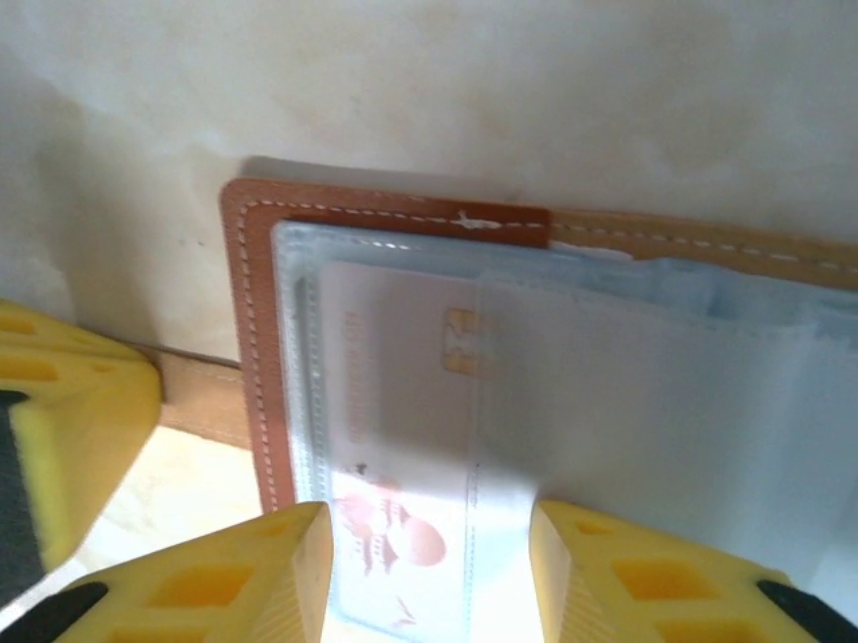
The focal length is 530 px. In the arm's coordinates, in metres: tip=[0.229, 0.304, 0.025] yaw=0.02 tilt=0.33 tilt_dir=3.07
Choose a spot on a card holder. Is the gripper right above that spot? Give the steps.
Card holder: at (472, 381)
Spot straight below the gripper: (448, 490)
Offset right in the image ≈ 0.004 m
Offset up in the image ≈ 0.025 m
Image right, in the arm's axes = (cos(yaw), sin(yaw)) = (cos(0.02), sin(0.02)) = (1.000, 0.020)
Image up, in the arm's axes = (-sin(yaw), cos(yaw)) = (-0.020, 1.000)
Move = offset right * image right + offset up * image up = 0.004 * (1.000, 0.020) + 0.025 * (-0.020, 1.000) = (0.004, 0.025) m
New position = tip + move = (0.229, 0.304) + (0.004, 0.025) = (0.233, 0.329) m
Distance to move = sqrt(0.004^2 + 0.025^2) = 0.025 m
Lined up (within 0.02 m)? 0.025 >= 0.02, so no
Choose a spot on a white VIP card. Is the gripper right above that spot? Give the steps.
White VIP card: at (397, 362)
Spot straight below the gripper: (448, 490)
Offset right in the image ≈ -0.009 m
Offset up in the image ≈ 0.026 m
Image right, in the arm's axes = (cos(yaw), sin(yaw)) = (cos(0.02), sin(0.02)) = (1.000, 0.020)
Image up, in the arm's axes = (-sin(yaw), cos(yaw)) = (-0.020, 1.000)
Move = offset right * image right + offset up * image up = -0.009 * (1.000, 0.020) + 0.026 * (-0.020, 1.000) = (-0.010, 0.026) m
New position = tip + move = (0.229, 0.304) + (-0.010, 0.026) = (0.219, 0.330) m
Distance to move = sqrt((-0.010)^2 + 0.026^2) = 0.028 m
Lined up (within 0.02 m)? 0.028 >= 0.02, so no
